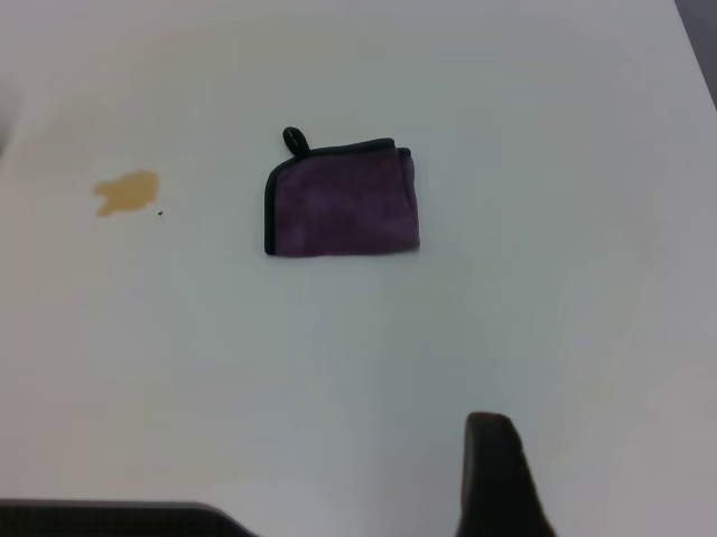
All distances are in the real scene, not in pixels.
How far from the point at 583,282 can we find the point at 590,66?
258 mm

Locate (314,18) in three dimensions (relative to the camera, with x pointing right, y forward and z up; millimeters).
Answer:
(-40, 723, 271)

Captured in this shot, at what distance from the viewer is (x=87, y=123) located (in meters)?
0.64

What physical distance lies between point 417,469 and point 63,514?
235 mm

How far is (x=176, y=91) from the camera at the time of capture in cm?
66.4

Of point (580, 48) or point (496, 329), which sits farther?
point (580, 48)

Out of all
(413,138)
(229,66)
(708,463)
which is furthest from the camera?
(229,66)

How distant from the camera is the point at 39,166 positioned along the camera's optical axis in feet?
2.01

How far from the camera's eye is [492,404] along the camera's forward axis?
0.49m

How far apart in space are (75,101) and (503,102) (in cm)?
40.9

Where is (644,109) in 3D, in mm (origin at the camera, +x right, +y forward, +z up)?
(275, 648, 156)

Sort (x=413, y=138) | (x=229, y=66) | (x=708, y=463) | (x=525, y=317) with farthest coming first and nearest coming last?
(x=229, y=66) → (x=413, y=138) → (x=525, y=317) → (x=708, y=463)

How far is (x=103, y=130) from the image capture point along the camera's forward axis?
637 millimetres

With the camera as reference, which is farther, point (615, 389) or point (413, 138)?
point (413, 138)

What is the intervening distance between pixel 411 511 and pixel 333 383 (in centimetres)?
10.5

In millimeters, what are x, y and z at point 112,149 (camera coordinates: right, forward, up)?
(-218, 624, 114)

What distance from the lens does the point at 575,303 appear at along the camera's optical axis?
534 mm

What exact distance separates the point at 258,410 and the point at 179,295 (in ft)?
0.39

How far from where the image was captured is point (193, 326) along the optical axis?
1.723 ft

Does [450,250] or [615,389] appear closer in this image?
[615,389]

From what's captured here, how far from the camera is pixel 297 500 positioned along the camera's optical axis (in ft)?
1.49

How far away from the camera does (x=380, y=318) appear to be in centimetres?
52.8

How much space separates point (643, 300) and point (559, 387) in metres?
0.11
